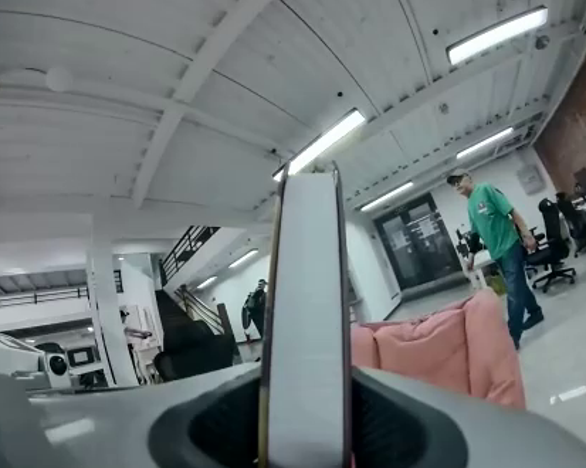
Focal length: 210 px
<question>What's the camera depth reading for pixel <427, 226>, in feet? Number only.</question>
<answer>14.8</answer>
<question>What is the distance between the camera and the book located at <307, 396>, in feet? Number only.</question>
<answer>0.2</answer>
<question>Is the camera closer to pixel <141, 209> than to pixel <141, 183>? (Y/N)</question>
<answer>N</answer>
<question>Please report how much more distance separates the camera from pixel <371, 216> than from pixel <324, 119>. Report lengths in feet. Number only.</question>
<answer>9.2</answer>
<question>Pixel <302, 301> and pixel <471, 170>: which of them is farther from the lens?</question>
<answer>pixel <471, 170></answer>
